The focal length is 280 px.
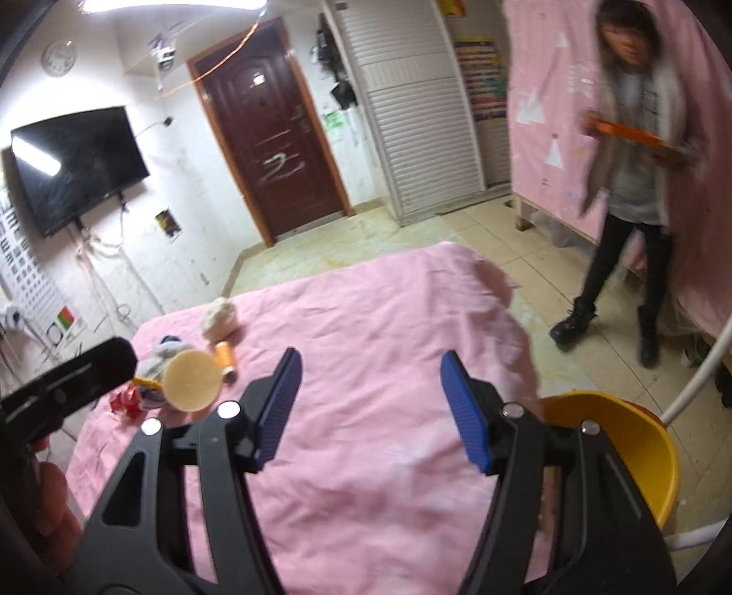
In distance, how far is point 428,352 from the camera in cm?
20.5

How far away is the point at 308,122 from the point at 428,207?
1.26 meters

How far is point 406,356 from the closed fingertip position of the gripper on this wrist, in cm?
8.7

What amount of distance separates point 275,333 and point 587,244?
146.8 centimetres

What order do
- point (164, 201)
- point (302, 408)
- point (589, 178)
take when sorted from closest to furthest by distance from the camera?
1. point (302, 408)
2. point (589, 178)
3. point (164, 201)

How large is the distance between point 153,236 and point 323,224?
159.0cm

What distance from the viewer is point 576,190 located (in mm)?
976

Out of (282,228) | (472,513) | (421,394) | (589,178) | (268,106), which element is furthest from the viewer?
(282,228)

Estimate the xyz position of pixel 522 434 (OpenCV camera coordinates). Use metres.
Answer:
(0.042, 0.040, 0.062)

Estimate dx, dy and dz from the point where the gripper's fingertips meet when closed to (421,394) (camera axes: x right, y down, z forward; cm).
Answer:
(3.3, 3.5, 5.0)

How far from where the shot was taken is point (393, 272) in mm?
293

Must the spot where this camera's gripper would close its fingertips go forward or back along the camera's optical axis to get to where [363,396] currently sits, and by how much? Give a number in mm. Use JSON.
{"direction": "forward", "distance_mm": 64}

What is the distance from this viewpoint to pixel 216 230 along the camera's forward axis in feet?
7.17

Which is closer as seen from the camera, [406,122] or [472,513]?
[472,513]

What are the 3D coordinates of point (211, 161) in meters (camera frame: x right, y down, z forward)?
(-1.411, -1.120, 2.025)

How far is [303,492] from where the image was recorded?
14.2cm

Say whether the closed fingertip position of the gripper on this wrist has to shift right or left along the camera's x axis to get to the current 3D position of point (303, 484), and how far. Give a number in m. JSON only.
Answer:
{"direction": "left", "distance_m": 0.045}

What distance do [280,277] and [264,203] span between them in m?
0.85

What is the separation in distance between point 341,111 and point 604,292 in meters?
2.28

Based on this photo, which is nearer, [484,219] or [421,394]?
[421,394]

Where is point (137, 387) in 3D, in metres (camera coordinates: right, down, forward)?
(-0.241, 0.103, 0.203)

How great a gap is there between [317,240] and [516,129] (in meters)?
1.77

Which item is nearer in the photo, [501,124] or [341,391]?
[341,391]

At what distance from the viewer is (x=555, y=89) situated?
0.84 meters

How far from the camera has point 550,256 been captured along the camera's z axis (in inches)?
52.53

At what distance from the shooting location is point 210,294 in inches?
71.76

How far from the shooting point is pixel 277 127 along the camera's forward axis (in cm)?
205.1
